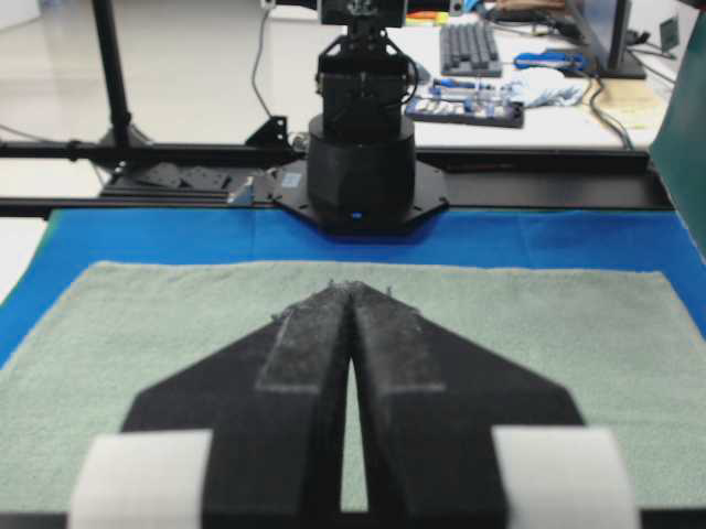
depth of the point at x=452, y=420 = 9.0 cm.
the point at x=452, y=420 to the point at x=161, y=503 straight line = 3.6 cm.
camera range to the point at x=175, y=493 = 7.7 cm.
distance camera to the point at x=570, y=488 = 7.8 cm.
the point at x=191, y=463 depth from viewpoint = 7.8 cm.
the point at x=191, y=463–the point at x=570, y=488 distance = 4.1 cm.
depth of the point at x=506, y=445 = 7.9 cm.
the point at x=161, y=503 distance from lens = 8.1 cm.
